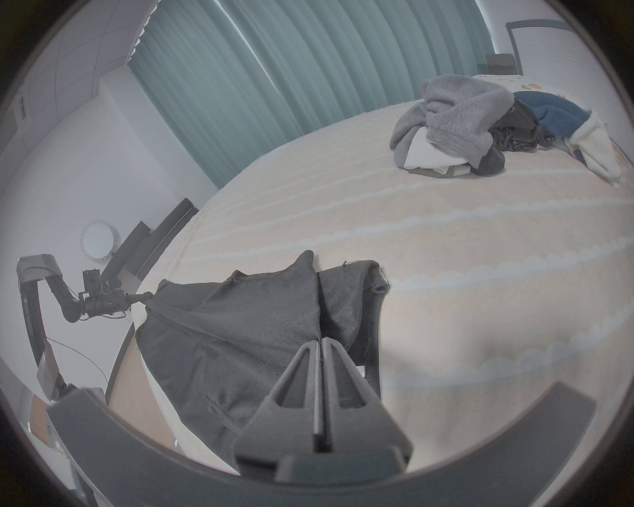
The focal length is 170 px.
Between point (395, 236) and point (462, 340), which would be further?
point (395, 236)

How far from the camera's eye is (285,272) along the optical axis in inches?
7.79

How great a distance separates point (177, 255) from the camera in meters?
0.559

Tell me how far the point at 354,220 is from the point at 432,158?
0.145 metres

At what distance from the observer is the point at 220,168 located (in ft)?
6.387

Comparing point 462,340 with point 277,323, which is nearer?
point 462,340

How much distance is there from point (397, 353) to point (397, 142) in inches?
14.26

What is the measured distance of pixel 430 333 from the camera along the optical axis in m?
0.108

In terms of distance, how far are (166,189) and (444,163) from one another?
8.748ft

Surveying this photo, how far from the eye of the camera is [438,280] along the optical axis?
12.9 centimetres

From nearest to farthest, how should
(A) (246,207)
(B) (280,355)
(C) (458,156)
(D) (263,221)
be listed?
(B) (280,355) → (C) (458,156) → (D) (263,221) → (A) (246,207)

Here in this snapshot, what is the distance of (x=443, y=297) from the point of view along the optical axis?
4.64 inches

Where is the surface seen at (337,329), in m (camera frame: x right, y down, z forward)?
(0.016, 0.058, 0.123)

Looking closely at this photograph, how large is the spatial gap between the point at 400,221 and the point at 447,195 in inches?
3.05

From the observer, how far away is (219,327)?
0.570 ft

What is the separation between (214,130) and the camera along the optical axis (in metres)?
1.488

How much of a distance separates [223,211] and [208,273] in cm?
38.7

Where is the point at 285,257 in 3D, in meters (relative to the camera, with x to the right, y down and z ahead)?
(-0.044, 0.006, 0.239)

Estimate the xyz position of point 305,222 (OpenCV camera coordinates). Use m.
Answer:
(-0.018, -0.051, 0.276)

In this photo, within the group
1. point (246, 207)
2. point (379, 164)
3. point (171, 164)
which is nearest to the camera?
point (379, 164)

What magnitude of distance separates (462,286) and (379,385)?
10.3cm

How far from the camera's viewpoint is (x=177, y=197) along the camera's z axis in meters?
1.805
